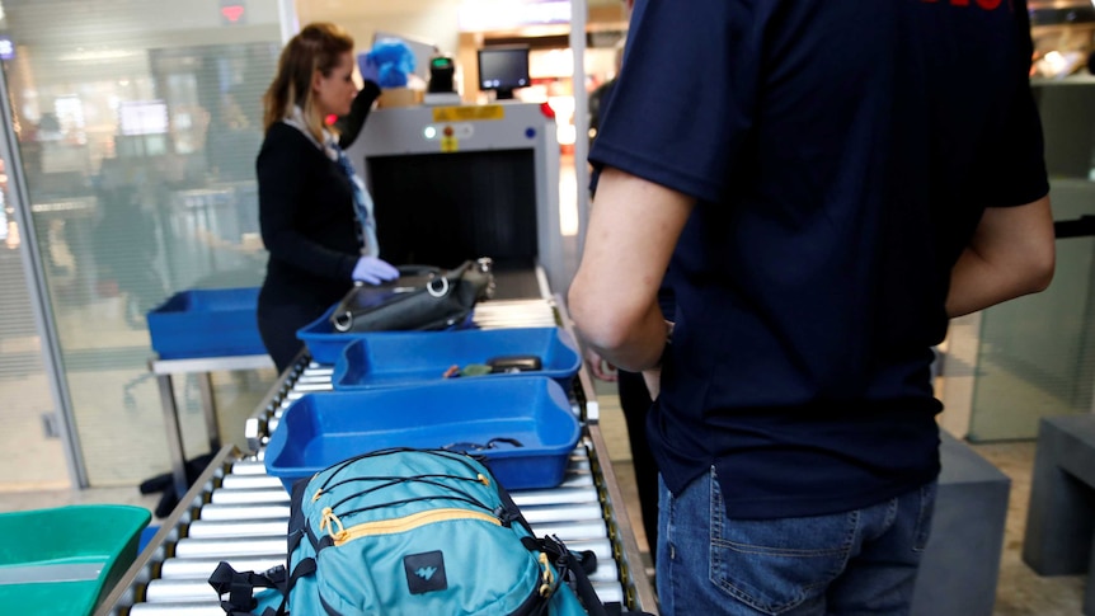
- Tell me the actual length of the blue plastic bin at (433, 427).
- Maybe 61 centimetres.
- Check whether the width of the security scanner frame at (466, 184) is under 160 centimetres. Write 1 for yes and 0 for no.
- 1
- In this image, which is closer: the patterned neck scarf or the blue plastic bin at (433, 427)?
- The blue plastic bin sits closer.
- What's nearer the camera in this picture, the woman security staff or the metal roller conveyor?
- The metal roller conveyor, I think.
